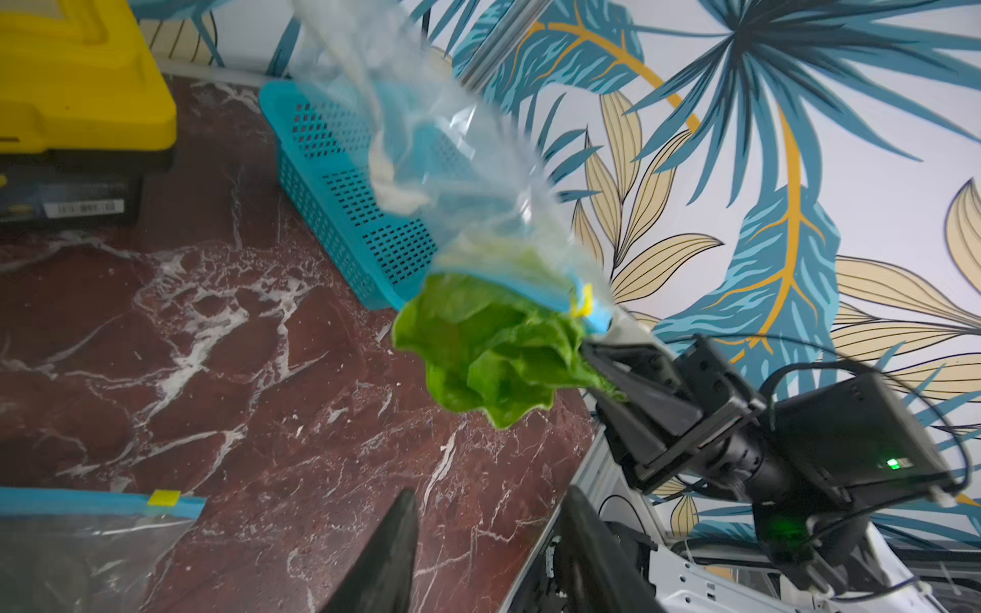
Move the jaws to point at the yellow toolbox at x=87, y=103: how far each way (millimetres)? A rough figure will do.
Left by 230 mm / up by 96 mm
what in-plane offset gets the end effector aligned with the barcode sticker in the wrist cam view
Use millimetres. A rough figure will do.
Left by 315 mm / up by 31 mm
What's the depth of the yellow toolbox in this frame (millimetres)? A rough figure will do.
About 195 mm
